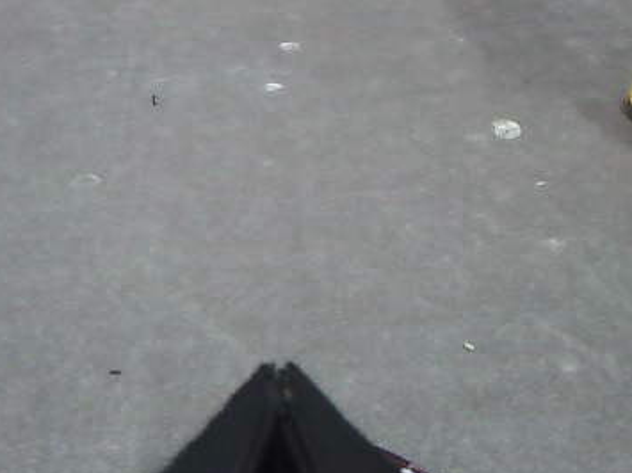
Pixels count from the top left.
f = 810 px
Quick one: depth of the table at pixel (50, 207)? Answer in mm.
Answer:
393 millimetres
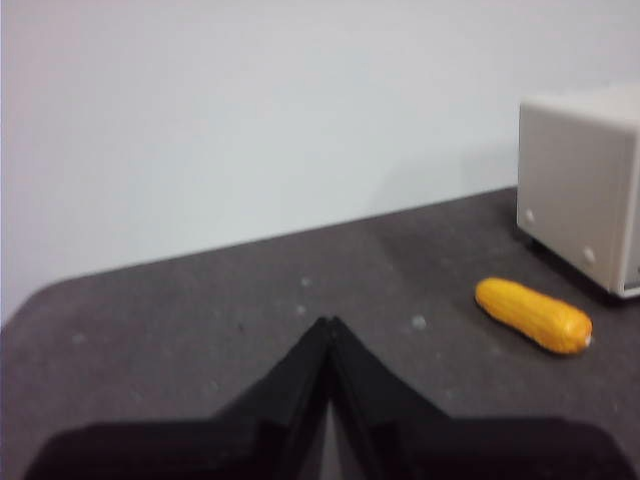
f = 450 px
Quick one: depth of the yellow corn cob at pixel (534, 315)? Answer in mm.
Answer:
436 millimetres
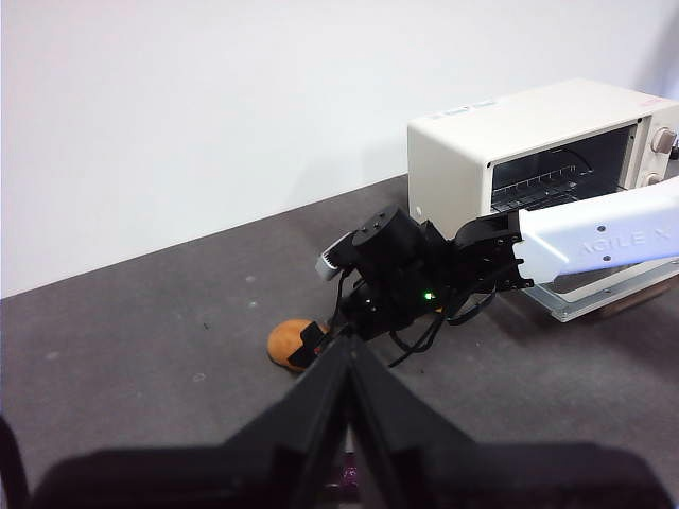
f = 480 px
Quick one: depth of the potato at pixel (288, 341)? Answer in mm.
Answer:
591 millimetres
